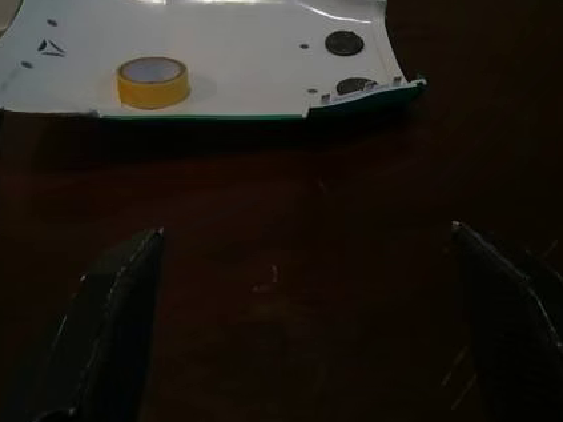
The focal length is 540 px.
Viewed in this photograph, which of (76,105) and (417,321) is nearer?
(417,321)

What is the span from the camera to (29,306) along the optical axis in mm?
244

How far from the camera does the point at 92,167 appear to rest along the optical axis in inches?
12.20

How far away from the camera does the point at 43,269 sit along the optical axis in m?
0.259

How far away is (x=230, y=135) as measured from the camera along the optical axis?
1.079 ft

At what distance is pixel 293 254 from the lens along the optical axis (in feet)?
0.863

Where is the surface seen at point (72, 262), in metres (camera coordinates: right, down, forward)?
(-0.098, 0.024, 0.261)

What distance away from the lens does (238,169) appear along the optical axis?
0.306m

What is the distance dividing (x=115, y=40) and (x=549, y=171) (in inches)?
11.11

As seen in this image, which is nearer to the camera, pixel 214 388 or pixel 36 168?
pixel 214 388

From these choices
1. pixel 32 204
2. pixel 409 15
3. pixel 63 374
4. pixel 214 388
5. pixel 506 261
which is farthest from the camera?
pixel 409 15

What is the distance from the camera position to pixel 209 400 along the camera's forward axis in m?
0.213

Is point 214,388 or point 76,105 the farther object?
point 76,105

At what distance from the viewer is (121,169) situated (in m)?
0.308

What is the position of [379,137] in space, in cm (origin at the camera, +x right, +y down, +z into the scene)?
(5.8, -4.3, 32.5)

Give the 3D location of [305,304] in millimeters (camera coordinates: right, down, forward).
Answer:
(11, 40, 243)

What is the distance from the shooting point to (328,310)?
0.240 meters

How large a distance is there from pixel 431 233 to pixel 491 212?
0.035 meters

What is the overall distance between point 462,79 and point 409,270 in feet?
0.579

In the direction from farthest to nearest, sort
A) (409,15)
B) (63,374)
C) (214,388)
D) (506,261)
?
(409,15) → (214,388) → (506,261) → (63,374)

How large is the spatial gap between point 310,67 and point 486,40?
14.0cm

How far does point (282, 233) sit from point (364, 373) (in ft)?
0.262

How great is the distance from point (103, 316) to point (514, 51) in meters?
0.393
